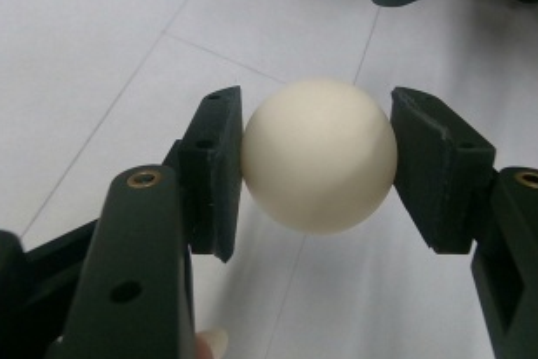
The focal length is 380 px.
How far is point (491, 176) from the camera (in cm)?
7.5
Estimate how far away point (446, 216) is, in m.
0.078
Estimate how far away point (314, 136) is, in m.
0.075
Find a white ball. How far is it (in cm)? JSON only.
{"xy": [319, 149], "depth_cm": 7.5}
